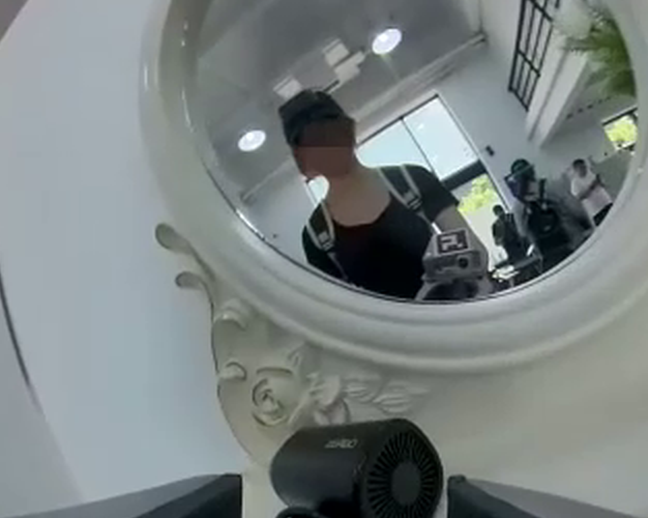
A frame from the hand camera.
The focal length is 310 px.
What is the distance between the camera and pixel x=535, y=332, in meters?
It's about 0.185 m away.
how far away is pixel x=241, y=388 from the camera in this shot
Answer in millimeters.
Its depth is about 298 mm.
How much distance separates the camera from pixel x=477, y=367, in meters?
Close to 0.198 m.
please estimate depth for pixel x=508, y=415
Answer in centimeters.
19.0 cm from the camera.
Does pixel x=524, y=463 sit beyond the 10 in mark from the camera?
No.
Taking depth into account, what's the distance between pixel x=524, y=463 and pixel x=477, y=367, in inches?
Around 2.9 in, point to point.
